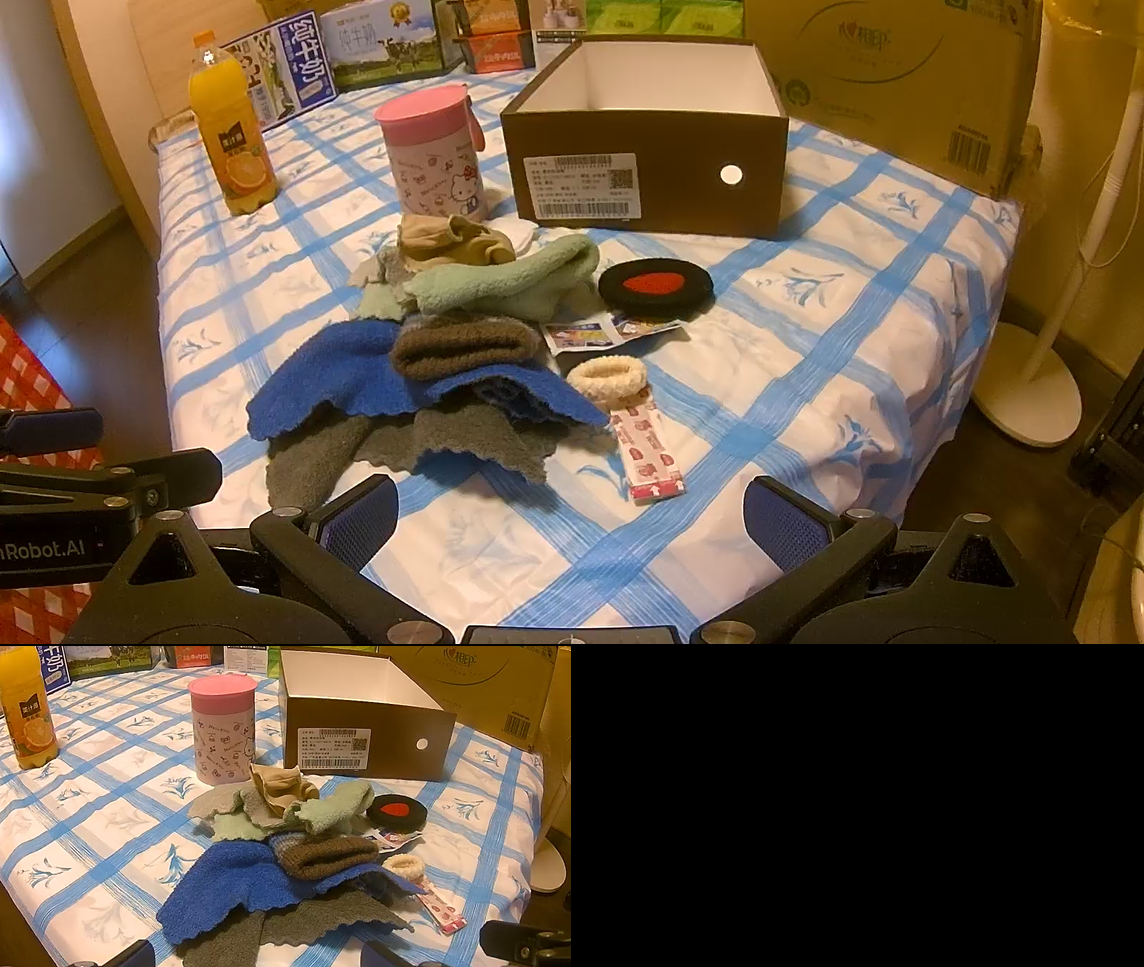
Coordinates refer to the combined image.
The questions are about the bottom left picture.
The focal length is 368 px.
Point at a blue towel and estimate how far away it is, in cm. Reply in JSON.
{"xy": [218, 883], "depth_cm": 32.9}
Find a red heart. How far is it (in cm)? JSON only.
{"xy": [394, 812], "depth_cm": 44.0}
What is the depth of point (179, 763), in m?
0.545
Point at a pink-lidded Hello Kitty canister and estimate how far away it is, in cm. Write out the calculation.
Position in the image: (223, 729)
Edge pixels: (193, 731), (255, 726)
Size in the image = sqrt((255 - 193)^2 + (731 - 726)^2) = 62 px
Physical size: about 8.2 cm
Depth = focal length * physical size / size in the image = 368 * 8.2 / 62 = 48.7 cm
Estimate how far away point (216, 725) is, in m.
0.441
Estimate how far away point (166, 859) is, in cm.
39.6
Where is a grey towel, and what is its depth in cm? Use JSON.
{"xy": [229, 958], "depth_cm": 29.8}
